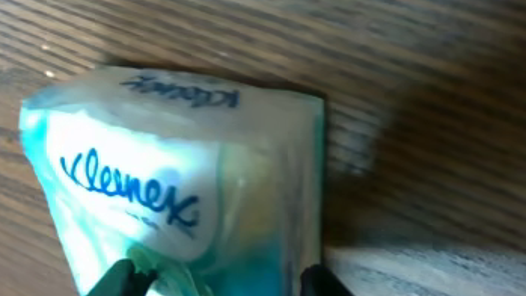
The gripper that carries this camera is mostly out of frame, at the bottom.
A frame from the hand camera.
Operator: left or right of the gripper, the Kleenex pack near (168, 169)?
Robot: left
